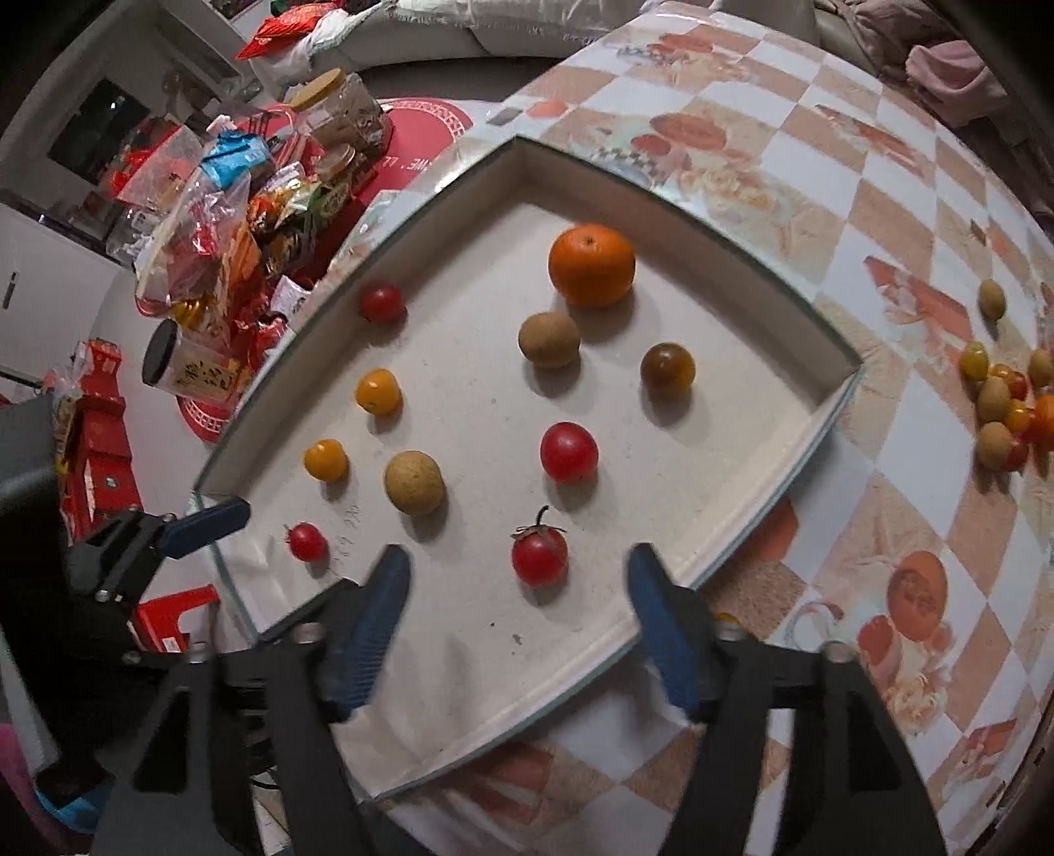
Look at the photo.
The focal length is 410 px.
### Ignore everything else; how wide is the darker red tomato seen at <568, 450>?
Approx. 2.2 cm.

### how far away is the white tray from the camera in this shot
Approx. 16.1 cm.

